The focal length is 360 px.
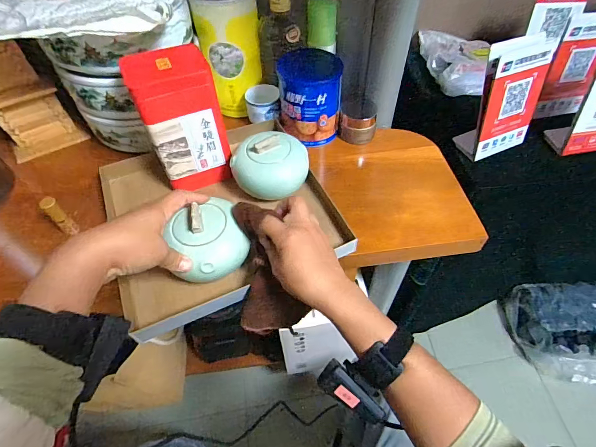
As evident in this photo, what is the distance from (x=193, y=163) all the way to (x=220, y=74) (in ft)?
0.600

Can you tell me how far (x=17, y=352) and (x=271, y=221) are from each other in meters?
0.228

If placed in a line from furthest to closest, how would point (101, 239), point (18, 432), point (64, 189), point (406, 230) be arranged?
1. point (64, 189)
2. point (406, 230)
3. point (101, 239)
4. point (18, 432)

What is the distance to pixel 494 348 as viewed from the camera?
1.217m

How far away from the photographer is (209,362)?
104.2cm

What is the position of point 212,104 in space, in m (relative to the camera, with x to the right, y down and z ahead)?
(-0.107, -0.151, 0.460)

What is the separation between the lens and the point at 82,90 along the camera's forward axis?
507 mm

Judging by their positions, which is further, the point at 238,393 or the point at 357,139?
the point at 238,393

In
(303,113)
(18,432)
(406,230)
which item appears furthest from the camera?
(303,113)

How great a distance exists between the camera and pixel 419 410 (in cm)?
31.3

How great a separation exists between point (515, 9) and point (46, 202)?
88.2 centimetres

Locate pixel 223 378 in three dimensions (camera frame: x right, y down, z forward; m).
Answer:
(-0.213, 0.452, 1.052)

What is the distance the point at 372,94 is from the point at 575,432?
114.1 centimetres

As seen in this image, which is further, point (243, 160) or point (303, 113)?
point (303, 113)

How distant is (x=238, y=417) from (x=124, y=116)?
878mm

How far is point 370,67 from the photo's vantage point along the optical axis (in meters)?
0.562

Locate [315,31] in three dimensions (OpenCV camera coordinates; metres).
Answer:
(0.030, -0.312, 0.576)

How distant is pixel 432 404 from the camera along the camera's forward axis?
1.012 feet

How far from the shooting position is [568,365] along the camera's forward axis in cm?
101.6

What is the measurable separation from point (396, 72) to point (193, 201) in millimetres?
380

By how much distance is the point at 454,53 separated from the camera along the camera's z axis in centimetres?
70.2

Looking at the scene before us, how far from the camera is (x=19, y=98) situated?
0.555 meters

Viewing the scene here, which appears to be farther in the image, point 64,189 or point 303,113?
point 64,189
